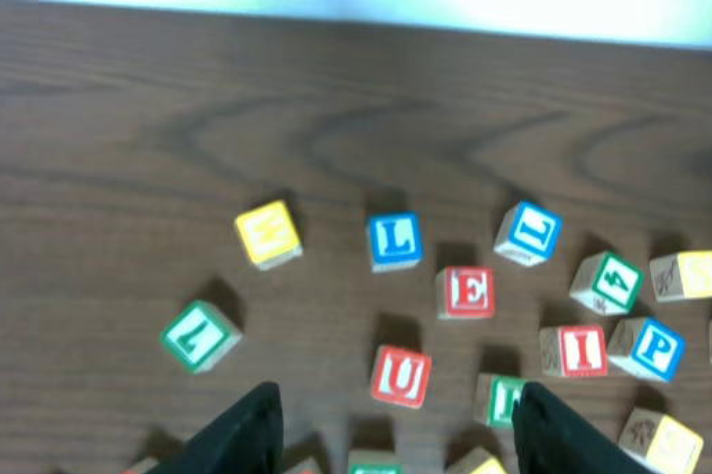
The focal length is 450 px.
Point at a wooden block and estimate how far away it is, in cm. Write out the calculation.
Location: (201, 337)
Edge pixels: (178, 359), (222, 315)
Size in pixels = sqrt((222 - 178)^2 + (359 - 315)^2) = 62 px
True size ≈ 3.3 cm
Depth = focal length * true size / size in pixels = 450 * 3.3 / 62 = 24.0 cm
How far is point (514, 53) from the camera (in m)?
0.352
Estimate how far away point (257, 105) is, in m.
0.317
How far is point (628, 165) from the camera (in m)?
0.344
